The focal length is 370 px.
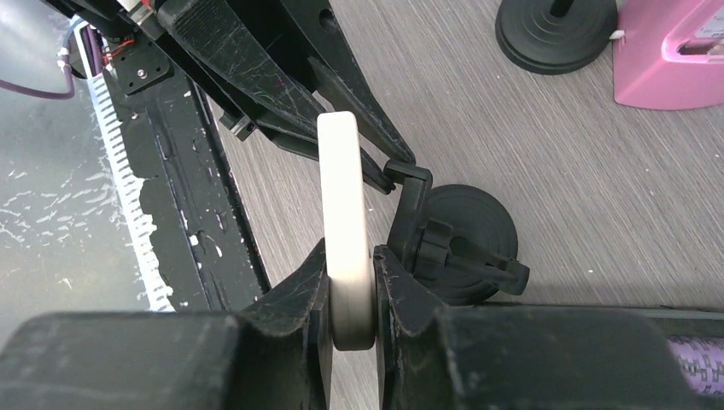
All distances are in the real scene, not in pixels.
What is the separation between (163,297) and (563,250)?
41.6cm

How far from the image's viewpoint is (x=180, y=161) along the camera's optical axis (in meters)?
0.431

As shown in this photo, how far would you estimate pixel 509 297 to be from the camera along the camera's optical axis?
1.124 ft

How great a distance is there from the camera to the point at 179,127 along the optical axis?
1.441 ft

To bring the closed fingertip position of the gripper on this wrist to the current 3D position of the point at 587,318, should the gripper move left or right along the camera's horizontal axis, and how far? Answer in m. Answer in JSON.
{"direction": "right", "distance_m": 0.024}

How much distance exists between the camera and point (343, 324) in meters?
0.098

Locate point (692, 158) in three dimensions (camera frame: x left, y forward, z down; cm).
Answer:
(-30.0, 33.4, -4.4)

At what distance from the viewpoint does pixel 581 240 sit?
340 millimetres

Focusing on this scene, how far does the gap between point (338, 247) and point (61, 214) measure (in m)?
0.500

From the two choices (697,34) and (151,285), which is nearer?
(697,34)

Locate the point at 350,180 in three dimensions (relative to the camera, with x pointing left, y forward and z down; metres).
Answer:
(0.004, 0.108, -0.007)

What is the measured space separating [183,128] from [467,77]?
33.0cm

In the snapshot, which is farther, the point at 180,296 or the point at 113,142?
the point at 113,142

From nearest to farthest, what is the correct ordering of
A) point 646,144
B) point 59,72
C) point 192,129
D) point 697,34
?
1. point 697,34
2. point 646,144
3. point 192,129
4. point 59,72

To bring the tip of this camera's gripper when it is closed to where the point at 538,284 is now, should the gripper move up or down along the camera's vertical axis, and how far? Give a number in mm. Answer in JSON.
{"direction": "down", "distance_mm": 55}

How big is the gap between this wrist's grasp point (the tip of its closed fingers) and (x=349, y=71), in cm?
8.1

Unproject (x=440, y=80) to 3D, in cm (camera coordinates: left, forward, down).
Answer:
(-8.1, 39.0, -13.3)

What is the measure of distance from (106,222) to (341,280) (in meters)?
0.448

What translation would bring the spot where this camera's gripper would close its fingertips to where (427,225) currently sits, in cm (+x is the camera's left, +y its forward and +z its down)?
(-3.3, 2.6, -0.8)

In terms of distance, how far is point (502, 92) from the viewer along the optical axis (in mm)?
376

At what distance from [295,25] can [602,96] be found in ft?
1.089

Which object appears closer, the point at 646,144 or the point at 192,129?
the point at 646,144

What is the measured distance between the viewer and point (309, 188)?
1.305 feet

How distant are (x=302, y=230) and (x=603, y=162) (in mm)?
303

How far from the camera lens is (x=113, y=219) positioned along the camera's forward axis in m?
0.433

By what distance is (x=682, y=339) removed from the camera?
26.5cm

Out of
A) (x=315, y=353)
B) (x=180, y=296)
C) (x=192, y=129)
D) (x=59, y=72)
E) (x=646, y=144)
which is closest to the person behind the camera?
(x=315, y=353)
